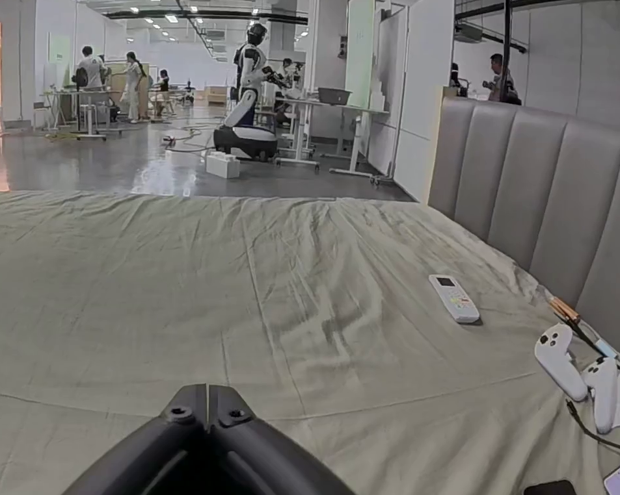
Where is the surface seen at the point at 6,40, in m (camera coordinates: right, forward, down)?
(-5.401, 4.486, -3.981)

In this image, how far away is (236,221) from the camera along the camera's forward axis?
842mm

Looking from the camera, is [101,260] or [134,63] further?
[134,63]

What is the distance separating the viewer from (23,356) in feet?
1.074

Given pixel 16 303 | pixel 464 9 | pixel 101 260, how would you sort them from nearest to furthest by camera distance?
pixel 16 303 → pixel 101 260 → pixel 464 9

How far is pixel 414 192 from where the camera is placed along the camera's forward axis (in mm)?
3127

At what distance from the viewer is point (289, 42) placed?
254.75 inches

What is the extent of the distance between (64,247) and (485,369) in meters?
0.739

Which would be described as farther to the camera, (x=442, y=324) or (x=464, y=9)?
(x=464, y=9)

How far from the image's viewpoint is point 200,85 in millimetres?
6282

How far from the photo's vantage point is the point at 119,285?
51.7cm

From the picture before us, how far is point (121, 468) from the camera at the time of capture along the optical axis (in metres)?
0.061

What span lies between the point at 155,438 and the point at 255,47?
4.224 meters

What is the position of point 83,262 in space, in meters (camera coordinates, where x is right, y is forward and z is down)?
(-0.388, 0.554, 0.030)

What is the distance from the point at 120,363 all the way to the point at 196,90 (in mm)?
6849

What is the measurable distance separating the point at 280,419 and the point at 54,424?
224 mm

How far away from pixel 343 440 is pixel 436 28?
307.7cm

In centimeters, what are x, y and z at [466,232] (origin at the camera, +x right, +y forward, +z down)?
(42.4, 95.3, -3.6)

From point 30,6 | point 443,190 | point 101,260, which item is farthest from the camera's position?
point 30,6

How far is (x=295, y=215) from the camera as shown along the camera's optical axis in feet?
3.065

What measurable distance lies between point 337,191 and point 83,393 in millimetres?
3068

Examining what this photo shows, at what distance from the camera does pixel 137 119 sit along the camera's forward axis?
591.4cm

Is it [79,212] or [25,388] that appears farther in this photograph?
[79,212]
